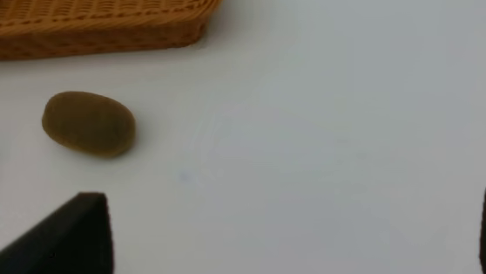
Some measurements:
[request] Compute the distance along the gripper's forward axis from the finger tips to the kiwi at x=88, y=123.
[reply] 28.6 centimeters
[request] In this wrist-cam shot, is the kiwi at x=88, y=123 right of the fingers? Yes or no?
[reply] No
